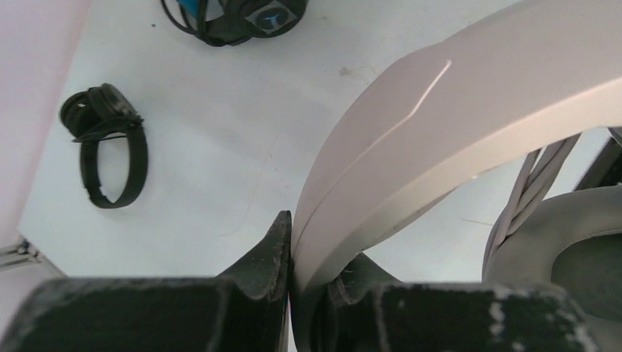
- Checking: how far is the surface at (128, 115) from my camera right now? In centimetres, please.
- ~45.1 centimetres
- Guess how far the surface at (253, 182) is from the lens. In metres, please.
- ~0.445 metres
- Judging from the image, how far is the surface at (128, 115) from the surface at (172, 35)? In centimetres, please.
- ~13.2 centimetres
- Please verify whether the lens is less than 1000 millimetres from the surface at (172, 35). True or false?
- true
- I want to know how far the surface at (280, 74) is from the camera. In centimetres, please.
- ~42.6 centimetres
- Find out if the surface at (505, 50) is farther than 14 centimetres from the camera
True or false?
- false
